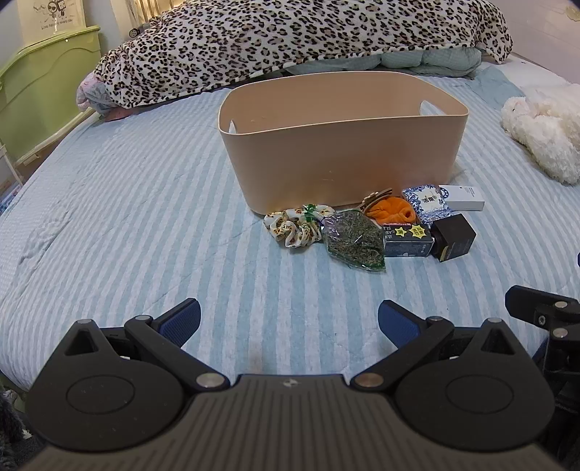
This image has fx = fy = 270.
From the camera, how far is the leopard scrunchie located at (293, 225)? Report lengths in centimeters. 27 cm.
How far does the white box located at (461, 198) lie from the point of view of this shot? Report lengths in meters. 0.28 m.
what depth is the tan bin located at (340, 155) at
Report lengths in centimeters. 25 cm.
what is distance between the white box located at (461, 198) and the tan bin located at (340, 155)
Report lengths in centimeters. 16 cm.
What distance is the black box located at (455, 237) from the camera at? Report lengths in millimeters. 231 mm.
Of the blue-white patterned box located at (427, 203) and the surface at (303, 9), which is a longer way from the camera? The surface at (303, 9).
